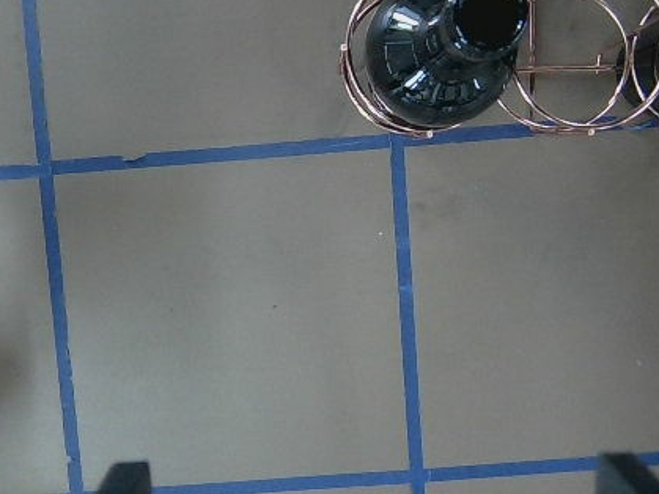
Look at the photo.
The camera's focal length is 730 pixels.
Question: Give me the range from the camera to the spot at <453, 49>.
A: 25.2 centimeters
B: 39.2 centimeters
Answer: A

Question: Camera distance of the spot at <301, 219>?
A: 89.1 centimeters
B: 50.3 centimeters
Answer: B

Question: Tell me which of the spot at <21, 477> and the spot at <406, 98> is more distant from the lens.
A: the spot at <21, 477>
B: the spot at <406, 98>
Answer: A

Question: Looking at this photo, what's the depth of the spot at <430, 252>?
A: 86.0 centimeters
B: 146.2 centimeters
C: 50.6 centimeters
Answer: C

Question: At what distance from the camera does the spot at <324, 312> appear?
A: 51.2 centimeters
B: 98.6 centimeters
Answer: A

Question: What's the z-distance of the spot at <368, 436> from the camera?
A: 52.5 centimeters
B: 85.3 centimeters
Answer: A

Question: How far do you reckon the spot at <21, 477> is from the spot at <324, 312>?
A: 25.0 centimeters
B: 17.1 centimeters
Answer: A

